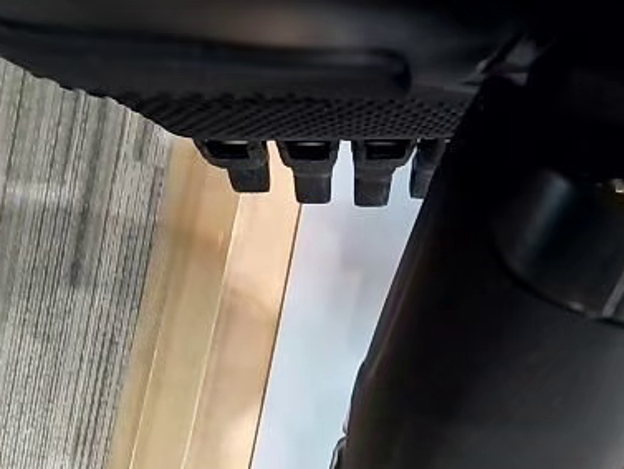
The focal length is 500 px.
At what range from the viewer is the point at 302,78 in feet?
0.21

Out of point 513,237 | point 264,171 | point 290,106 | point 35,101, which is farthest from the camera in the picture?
point 35,101

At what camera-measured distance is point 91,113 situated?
503 millimetres

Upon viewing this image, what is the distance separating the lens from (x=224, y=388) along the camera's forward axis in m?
0.43

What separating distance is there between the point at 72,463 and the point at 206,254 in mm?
273

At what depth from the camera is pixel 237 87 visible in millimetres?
68

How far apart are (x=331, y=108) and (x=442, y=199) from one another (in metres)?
0.03

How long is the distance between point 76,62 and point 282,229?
37.8 cm

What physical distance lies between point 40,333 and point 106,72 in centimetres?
50.6

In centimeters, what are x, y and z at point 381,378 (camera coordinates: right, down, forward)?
(1.0, 2.0, 6.7)

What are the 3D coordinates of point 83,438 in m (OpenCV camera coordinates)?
(-0.232, 0.209, 0.533)

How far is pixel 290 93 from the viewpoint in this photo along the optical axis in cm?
7.0

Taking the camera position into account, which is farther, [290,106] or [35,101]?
[35,101]

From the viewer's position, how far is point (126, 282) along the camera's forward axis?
54.0cm

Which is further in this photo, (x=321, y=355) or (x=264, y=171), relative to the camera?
(x=321, y=355)

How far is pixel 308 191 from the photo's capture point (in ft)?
0.62

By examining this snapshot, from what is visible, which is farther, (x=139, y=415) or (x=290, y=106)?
(x=139, y=415)

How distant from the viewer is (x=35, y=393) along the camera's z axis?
505 millimetres

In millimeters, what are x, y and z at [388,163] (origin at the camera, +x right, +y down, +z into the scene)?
(22, -21, 145)

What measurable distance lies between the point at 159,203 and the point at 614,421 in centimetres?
53.0

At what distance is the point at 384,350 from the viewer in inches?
2.66

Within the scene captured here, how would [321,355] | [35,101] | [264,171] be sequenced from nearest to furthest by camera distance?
[264,171]
[321,355]
[35,101]

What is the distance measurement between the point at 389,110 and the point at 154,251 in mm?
494
